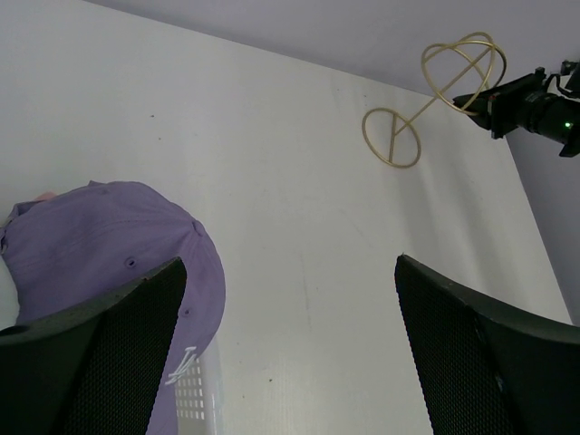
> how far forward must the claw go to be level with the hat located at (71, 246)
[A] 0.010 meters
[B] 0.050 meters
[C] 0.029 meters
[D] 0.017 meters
B
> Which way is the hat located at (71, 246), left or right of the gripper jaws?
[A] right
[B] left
B
